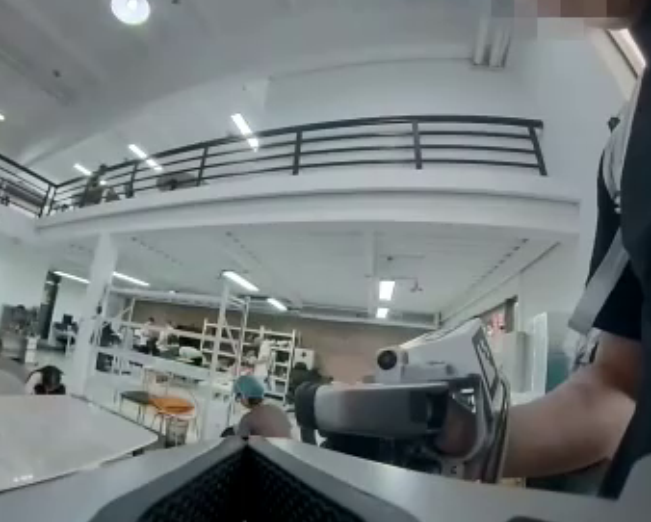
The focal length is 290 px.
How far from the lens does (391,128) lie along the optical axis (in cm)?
316.6

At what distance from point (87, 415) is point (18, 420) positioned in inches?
11.72

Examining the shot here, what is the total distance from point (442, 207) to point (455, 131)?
113.9 centimetres

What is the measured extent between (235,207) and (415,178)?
1739mm

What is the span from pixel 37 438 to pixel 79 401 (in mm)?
504

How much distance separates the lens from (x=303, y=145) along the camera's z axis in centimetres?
328.5

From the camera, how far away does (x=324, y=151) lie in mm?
3215

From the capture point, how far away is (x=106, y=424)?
0.75 metres

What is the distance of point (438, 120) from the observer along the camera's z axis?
3.12 meters

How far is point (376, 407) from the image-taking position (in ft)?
0.65

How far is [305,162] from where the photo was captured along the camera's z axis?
3.21 m

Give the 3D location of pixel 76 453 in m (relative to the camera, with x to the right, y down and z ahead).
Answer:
(-0.655, 0.536, 0.493)

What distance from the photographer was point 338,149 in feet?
10.49

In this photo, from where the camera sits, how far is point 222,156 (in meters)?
3.47

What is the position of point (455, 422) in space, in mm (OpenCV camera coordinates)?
(103, 116, 200)

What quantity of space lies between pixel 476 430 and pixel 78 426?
1.13 m

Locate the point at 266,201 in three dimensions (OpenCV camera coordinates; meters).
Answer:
(-0.568, -0.607, 2.858)
